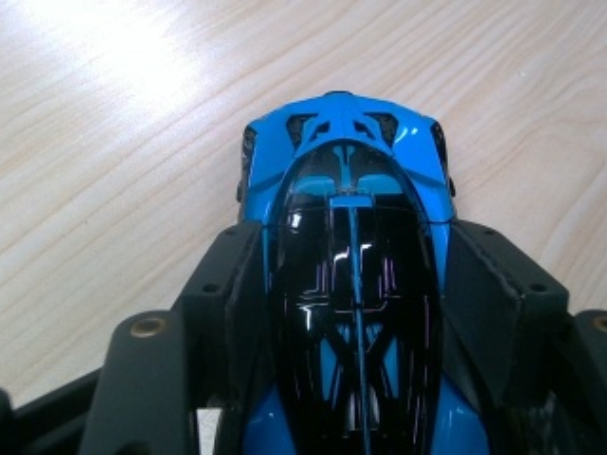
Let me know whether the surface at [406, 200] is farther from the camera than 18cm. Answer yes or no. no
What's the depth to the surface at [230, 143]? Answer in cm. The distance between the lens and the surface at [230, 143] is 16.6cm.
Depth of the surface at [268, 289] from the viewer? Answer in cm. The depth at the surface at [268, 289] is 9.2cm.
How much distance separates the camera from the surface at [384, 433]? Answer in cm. The camera sees the surface at [384, 433] at a depth of 7.6cm.
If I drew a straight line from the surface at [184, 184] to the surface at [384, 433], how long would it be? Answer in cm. Taking depth into account, the surface at [184, 184] and the surface at [384, 433] are 11.4cm apart.
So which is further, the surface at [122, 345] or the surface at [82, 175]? Measured from the camera, the farther of the surface at [122, 345] and the surface at [82, 175] is the surface at [82, 175].
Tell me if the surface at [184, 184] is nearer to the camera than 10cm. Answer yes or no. no
